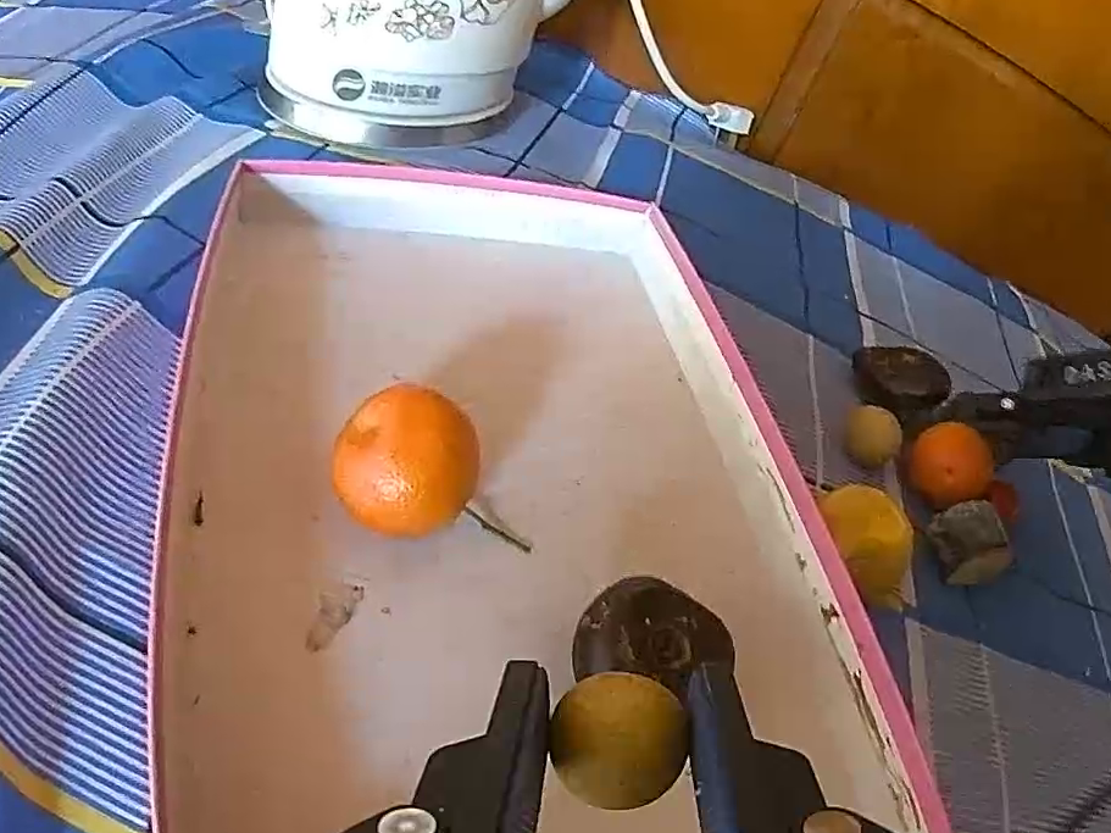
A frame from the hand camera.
Q1. For someone standing across from the camera and looking straight back at it, is the small round yellow-green fruit @ (616, 723) to the left or right of the orange @ (406, 448)?
A1. Left.

Q2. Spin the picture a full turn in its own plane. Which side of the orange @ (406, 448) is the small round yellow-green fruit @ (616, 723) on then, right or left?
A2. Right.

Q3. Pulled directly away from the camera, would the orange @ (406, 448) lead the way ahead of the small round yellow-green fruit @ (616, 723)?
A3. Yes.

